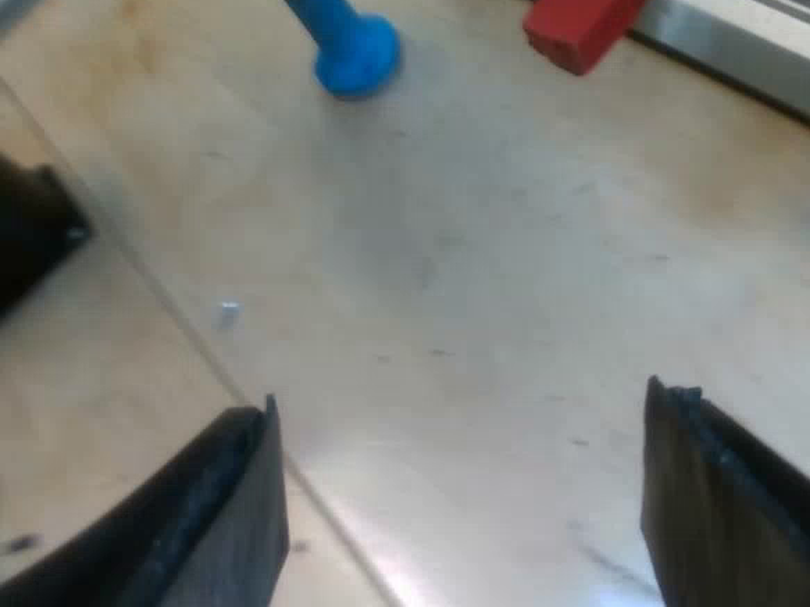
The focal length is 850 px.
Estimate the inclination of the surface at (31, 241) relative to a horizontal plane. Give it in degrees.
81

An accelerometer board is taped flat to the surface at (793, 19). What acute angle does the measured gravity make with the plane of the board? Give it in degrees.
75

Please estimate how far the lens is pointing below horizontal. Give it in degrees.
55

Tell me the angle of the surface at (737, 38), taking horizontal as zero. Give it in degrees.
76

